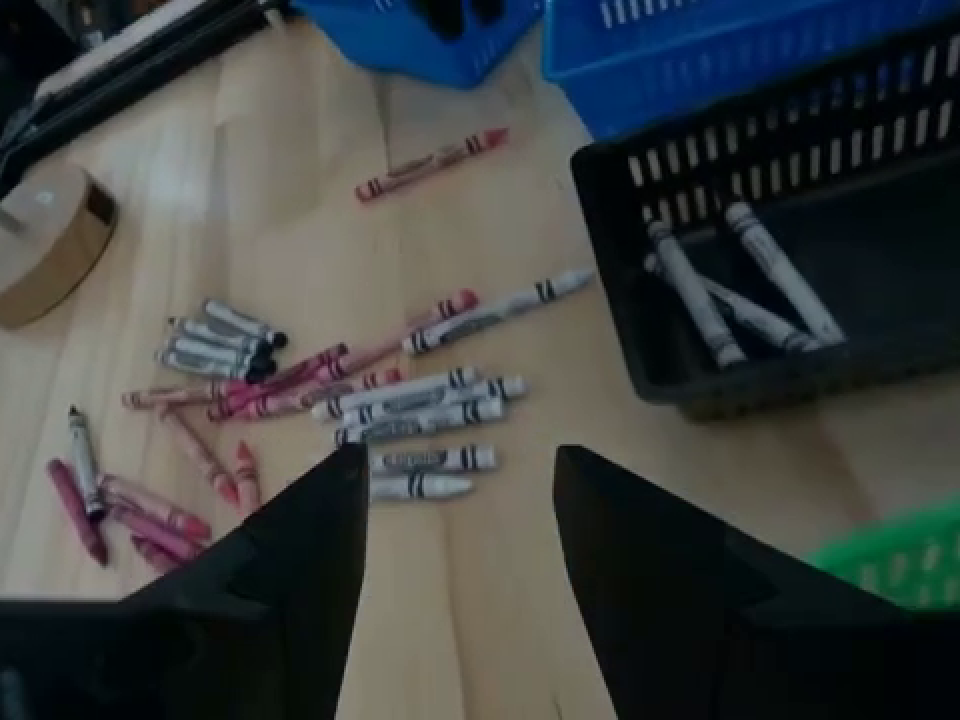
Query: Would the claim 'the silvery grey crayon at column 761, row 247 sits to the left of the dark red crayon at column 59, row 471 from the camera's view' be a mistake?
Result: yes
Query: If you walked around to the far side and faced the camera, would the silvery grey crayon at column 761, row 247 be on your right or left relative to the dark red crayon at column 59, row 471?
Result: left
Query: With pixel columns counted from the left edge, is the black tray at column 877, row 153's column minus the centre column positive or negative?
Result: positive
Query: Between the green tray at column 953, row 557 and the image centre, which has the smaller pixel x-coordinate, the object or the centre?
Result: the centre
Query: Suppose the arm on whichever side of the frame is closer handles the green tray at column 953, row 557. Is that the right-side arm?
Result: yes
